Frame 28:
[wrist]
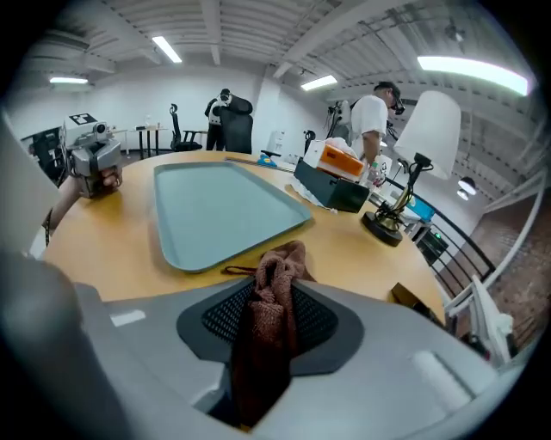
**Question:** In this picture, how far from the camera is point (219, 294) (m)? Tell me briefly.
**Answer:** Looks like 0.075 metres.

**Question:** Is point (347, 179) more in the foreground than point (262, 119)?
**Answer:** Yes.

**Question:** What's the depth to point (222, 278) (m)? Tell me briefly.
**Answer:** Estimated at 0.113 metres.

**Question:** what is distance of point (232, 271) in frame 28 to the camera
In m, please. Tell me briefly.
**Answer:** Roughly 0.123 metres from the viewpoint.

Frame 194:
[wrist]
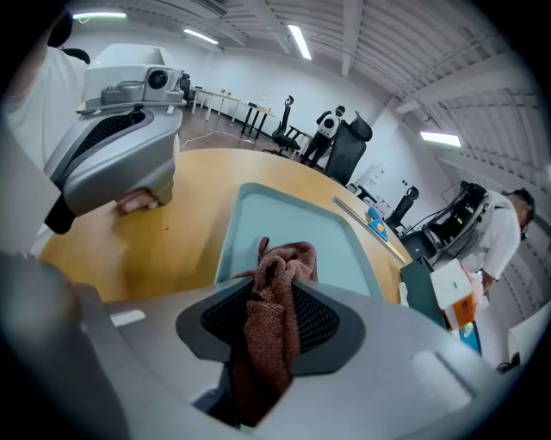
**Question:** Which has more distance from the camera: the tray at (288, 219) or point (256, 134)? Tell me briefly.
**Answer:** Point (256, 134) is deeper.

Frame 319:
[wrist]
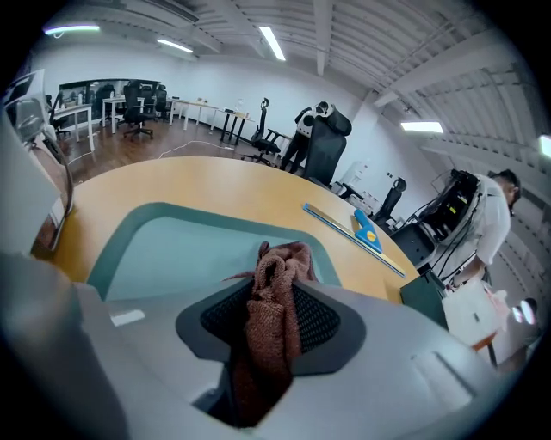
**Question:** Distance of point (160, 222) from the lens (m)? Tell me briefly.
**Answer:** That's 0.118 metres.

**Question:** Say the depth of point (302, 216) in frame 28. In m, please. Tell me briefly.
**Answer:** Its depth is about 0.250 metres.

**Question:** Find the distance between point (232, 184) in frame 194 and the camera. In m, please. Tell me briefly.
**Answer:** I'd say 0.206 metres.

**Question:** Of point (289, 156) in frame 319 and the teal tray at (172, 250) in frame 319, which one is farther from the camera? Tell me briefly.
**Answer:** I'd go with point (289, 156) in frame 319.

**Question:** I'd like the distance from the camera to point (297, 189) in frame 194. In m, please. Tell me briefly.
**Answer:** Depth: 0.297 metres.

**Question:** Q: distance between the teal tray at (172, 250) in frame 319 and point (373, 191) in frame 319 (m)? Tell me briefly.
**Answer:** I'd say 4.658 metres.

